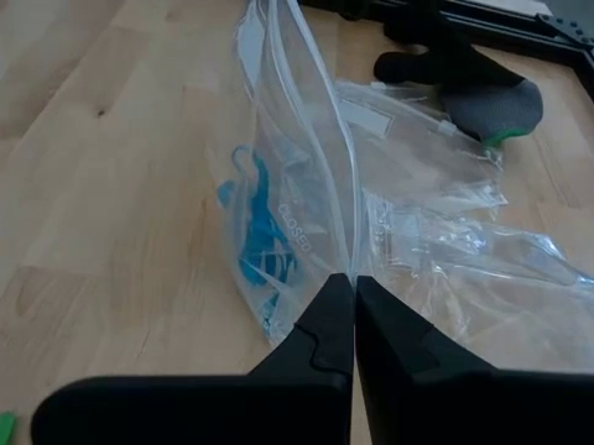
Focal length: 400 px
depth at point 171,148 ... 29.2 centimetres
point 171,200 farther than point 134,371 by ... 6.5 centimetres
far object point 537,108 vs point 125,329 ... point 537,108
